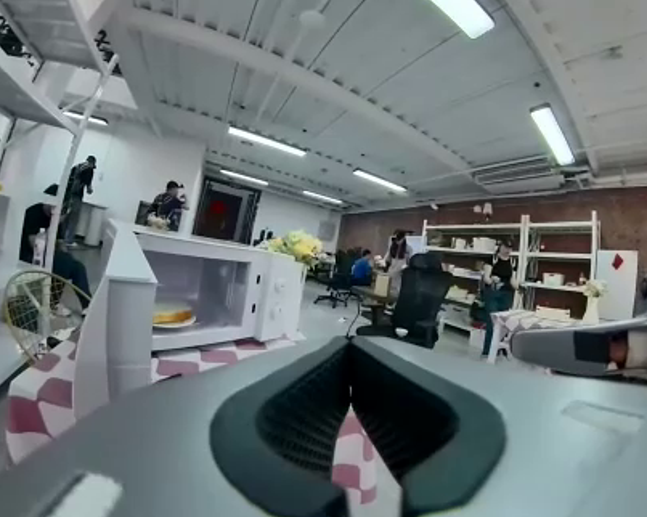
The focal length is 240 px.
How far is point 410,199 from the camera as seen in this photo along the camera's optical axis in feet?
15.317

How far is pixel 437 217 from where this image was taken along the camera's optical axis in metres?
4.299

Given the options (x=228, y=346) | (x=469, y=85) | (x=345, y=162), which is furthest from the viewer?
(x=345, y=162)

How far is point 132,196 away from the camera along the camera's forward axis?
3630 millimetres

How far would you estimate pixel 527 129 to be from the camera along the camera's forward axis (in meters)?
2.089

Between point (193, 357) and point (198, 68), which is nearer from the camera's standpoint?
point (193, 357)

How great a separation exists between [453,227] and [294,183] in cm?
318.7

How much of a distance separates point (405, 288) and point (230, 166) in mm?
3975

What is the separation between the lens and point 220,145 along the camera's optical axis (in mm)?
4078

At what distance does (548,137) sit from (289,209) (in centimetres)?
442.6

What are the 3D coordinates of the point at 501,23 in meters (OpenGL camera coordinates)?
(1.293, 1.710, -0.977)

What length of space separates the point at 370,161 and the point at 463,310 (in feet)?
10.520

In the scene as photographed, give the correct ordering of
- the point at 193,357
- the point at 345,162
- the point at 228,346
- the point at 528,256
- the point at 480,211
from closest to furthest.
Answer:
the point at 193,357 < the point at 228,346 < the point at 528,256 < the point at 480,211 < the point at 345,162

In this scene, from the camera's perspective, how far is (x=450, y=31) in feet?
4.051

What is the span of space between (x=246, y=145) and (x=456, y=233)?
13.773 ft

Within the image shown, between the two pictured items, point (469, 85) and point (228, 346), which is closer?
point (228, 346)

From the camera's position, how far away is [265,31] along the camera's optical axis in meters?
1.655

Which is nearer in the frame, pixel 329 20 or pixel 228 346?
pixel 228 346

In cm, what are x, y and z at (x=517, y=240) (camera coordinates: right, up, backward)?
(303.5, 19.6, -310.2)

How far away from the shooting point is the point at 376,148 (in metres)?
3.677

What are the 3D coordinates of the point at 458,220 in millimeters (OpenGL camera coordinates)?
(2468, 644, -3981)

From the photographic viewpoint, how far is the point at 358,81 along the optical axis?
7.057 feet

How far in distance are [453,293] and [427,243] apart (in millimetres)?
1088
